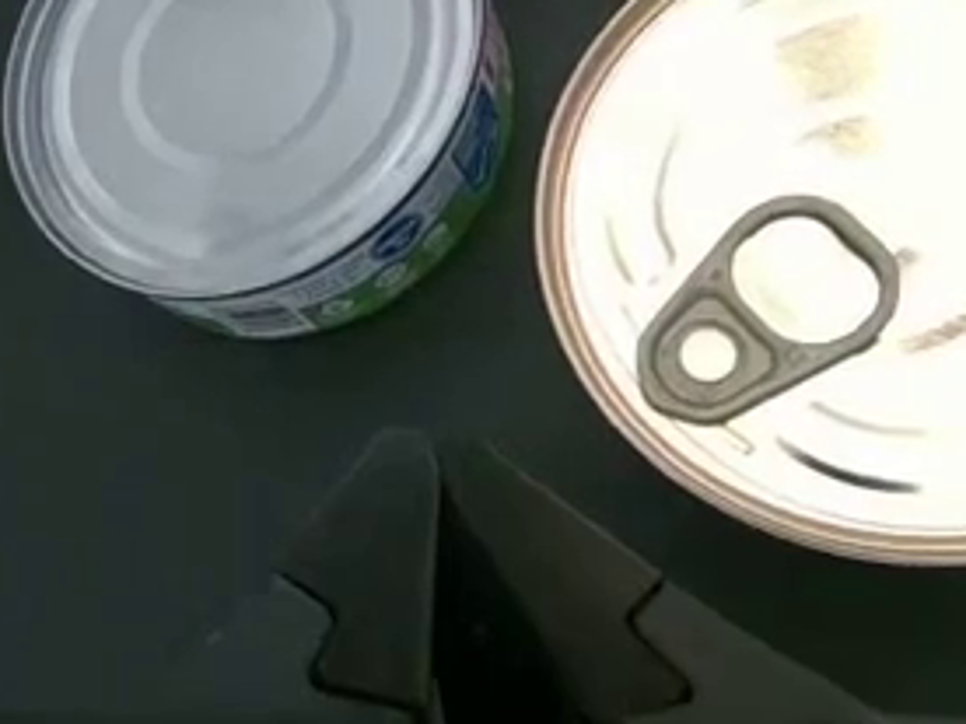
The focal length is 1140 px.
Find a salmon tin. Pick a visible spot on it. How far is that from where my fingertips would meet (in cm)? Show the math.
Where the fingertips would meet: at (430, 475), depth ≈ 10.9 cm
Salmon tin: at (260, 75), depth ≈ 18.2 cm
Ahead = object depth − fingertip depth = 18.2 − 10.9 = 7.3 cm
Right of the fingertips ≈ -2.0 cm
Down from the fingertips ≈ -5.1 cm
Straight-line distance = √(ahead² + right² + down²) = √(7.3² + (-2.0)² + (-5.1)²) = 9.1 cm
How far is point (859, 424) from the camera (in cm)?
13.0
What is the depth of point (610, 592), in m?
0.072
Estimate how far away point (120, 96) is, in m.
0.190
